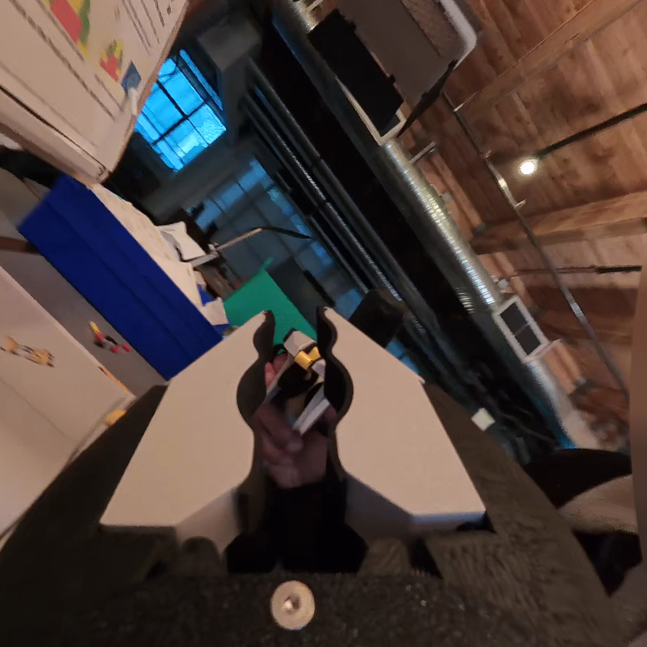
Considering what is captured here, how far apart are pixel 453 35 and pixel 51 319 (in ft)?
2.227

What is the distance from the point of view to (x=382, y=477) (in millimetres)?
70

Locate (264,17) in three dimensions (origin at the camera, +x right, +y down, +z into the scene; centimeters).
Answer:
(-76.8, -372.4, 481.0)

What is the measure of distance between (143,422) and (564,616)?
0.081 meters

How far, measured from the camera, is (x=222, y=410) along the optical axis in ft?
0.275

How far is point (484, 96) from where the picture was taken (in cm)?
294.1

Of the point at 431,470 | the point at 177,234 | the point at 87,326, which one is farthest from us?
the point at 177,234

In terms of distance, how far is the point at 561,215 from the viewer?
3.480 m

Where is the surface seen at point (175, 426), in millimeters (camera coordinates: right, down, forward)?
(-33, 23, 79)

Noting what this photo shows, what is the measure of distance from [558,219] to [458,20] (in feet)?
11.139

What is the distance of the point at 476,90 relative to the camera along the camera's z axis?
3419mm

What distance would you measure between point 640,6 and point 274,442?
3.149 metres

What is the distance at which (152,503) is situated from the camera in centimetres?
6.2

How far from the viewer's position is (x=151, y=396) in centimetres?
8.7

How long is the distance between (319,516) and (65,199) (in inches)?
18.58

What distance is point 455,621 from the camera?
47 millimetres

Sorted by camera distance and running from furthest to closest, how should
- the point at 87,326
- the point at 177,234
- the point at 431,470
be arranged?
the point at 177,234, the point at 87,326, the point at 431,470

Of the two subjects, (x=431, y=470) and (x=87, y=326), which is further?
(x=87, y=326)

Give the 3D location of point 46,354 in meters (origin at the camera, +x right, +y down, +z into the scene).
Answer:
(-0.243, 0.029, 0.308)

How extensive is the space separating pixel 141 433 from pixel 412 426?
59mm

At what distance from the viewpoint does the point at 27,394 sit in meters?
0.252

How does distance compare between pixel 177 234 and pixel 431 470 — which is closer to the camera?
pixel 431 470
